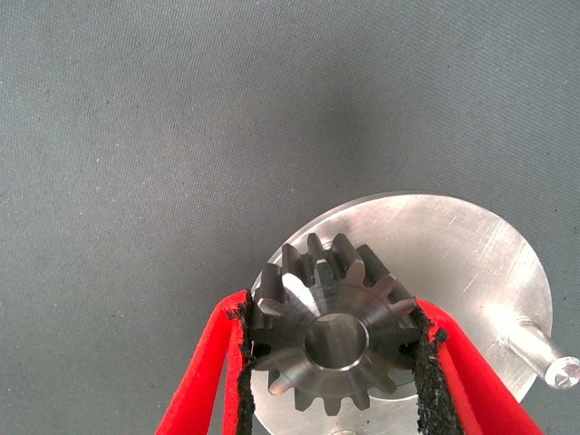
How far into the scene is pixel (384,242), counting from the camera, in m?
Its depth is about 0.131 meters.
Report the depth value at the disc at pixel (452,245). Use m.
It's roughly 0.133 meters from the lens.
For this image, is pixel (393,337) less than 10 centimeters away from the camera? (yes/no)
yes
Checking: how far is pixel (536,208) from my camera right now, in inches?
It's roughly 5.6 inches from the lens.
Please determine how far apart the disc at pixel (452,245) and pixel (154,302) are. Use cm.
approx 11.8 centimeters
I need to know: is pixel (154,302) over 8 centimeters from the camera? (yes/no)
yes
